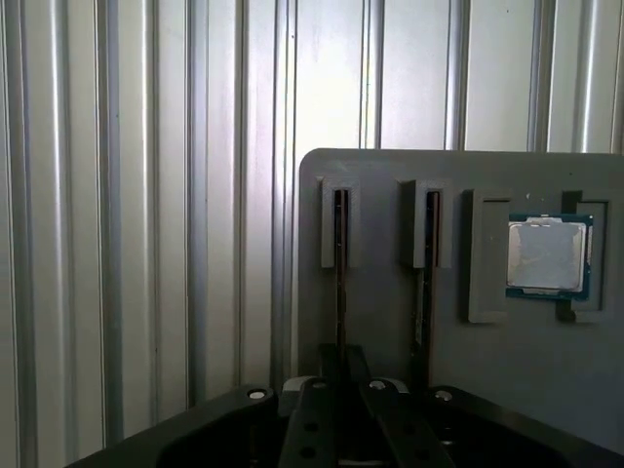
### The processor chip — depth (inches)? Return JSON.
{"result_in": 6.5}

### For my lab report, what is the width of the processor chip (inches)? Return JSON.
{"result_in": 1.3}

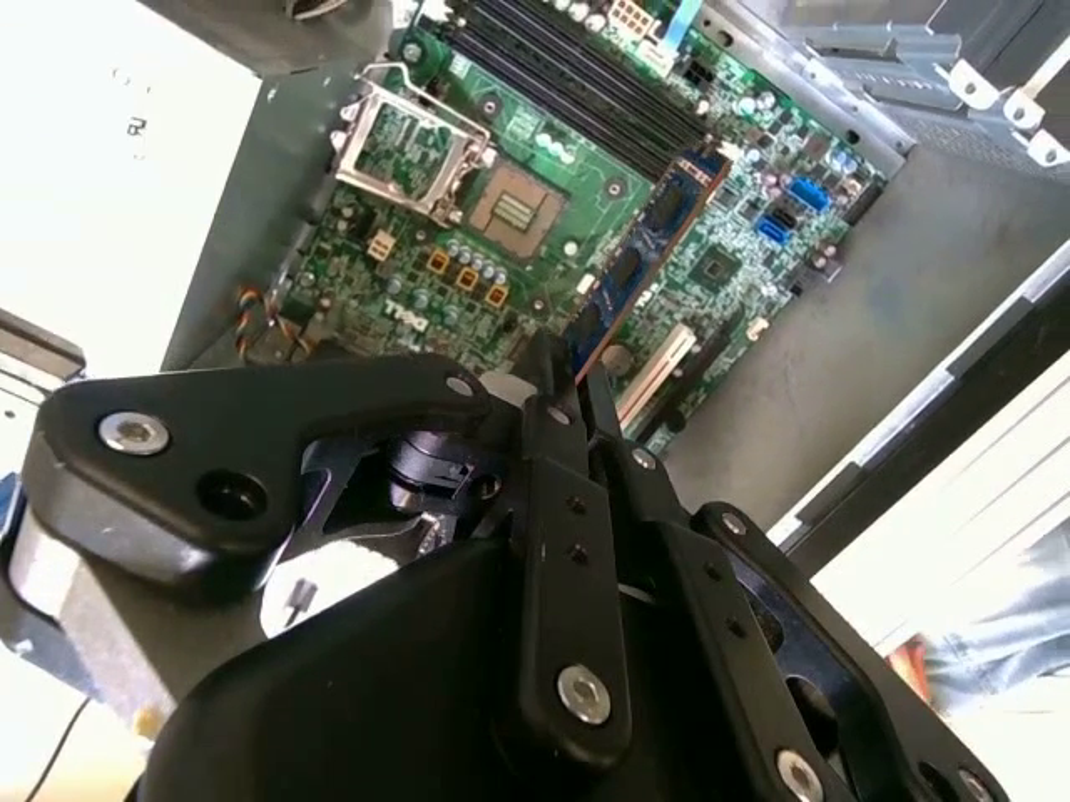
### The motherboard — depth (inches)? Return JSON.
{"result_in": 13.4}

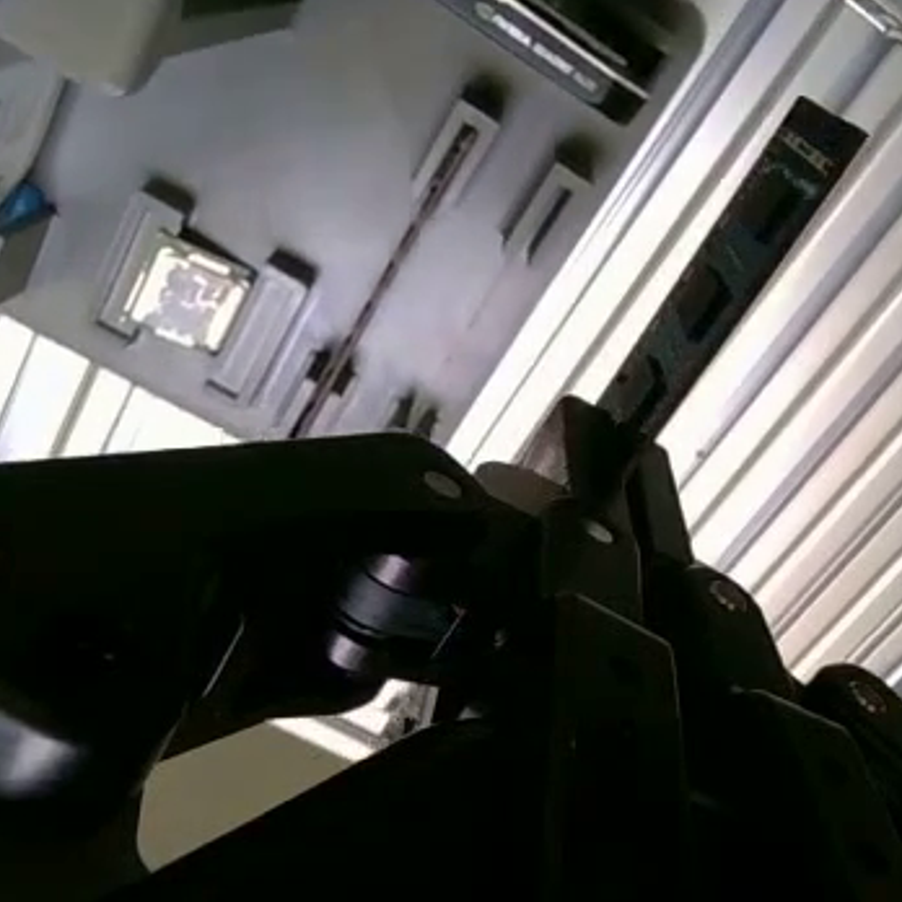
### The processor chip — depth (inches)? Return JSON.
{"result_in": 14.2}

